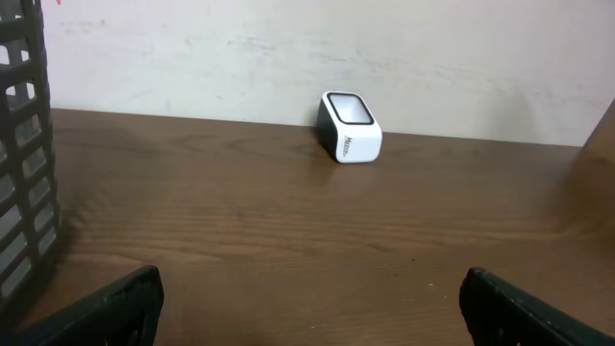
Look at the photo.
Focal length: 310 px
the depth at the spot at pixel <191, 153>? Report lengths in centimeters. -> 48 centimeters
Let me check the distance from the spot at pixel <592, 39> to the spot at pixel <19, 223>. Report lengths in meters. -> 1.01 meters
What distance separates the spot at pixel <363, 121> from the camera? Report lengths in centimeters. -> 53 centimeters
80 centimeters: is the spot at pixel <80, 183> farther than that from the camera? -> No
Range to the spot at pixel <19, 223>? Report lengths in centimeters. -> 20 centimeters
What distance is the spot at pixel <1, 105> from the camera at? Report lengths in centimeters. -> 16 centimeters
